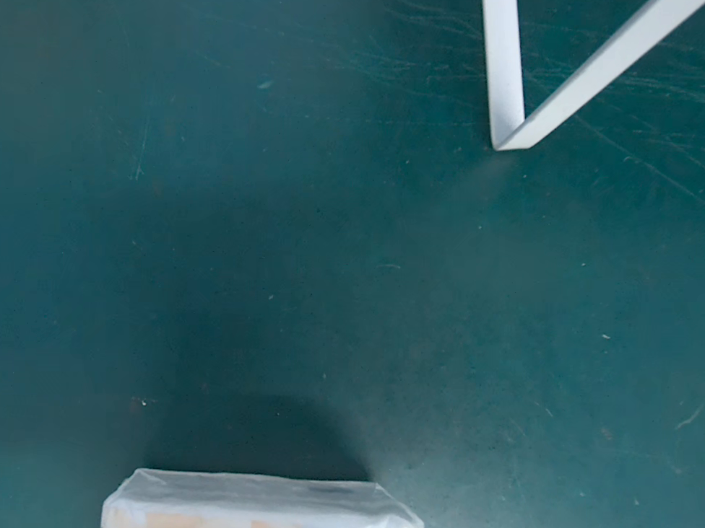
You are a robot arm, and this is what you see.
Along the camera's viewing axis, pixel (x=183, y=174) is 0.173 m out.
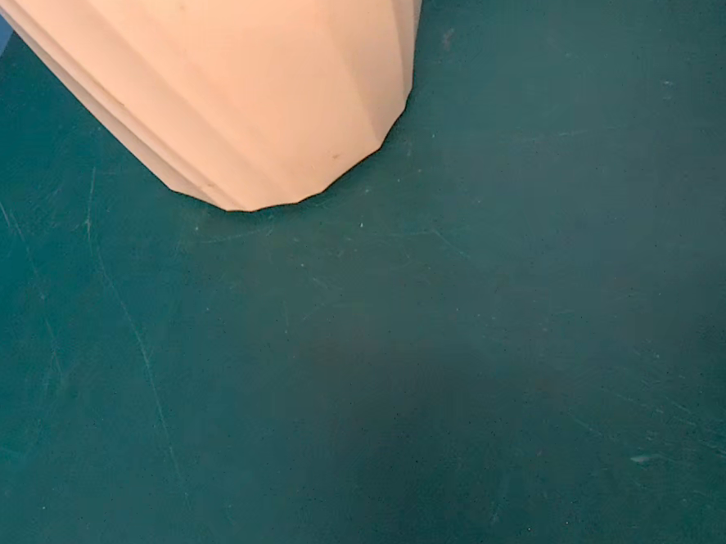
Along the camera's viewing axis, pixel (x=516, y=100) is 0.270 m out.
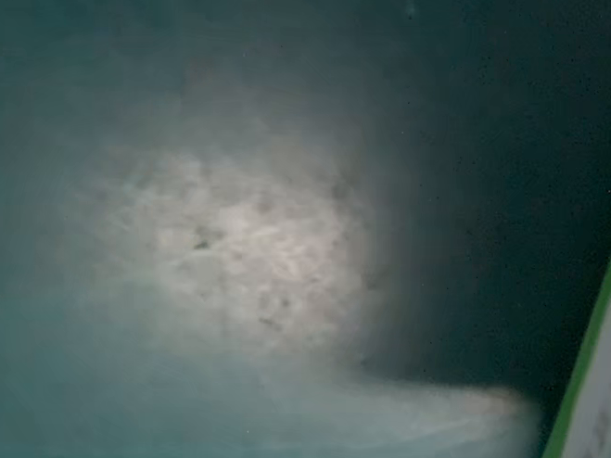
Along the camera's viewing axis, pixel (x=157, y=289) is 0.120 m out.
